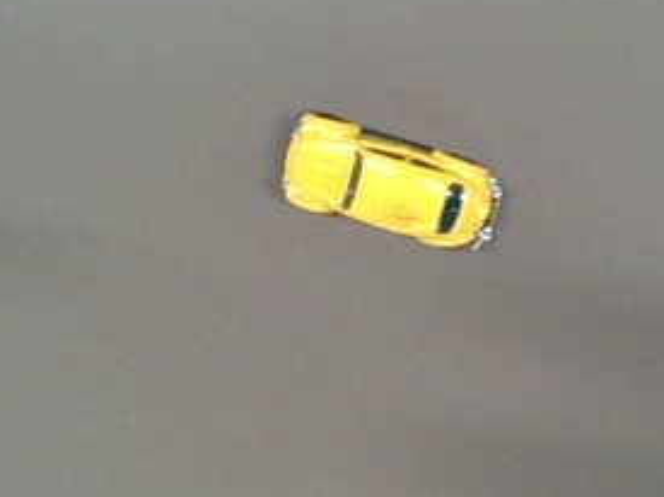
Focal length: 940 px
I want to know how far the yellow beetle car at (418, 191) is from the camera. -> Approximately 45.3 cm
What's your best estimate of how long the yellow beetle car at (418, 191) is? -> Approximately 10.8 cm
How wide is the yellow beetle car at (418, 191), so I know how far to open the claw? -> Approximately 4.6 cm
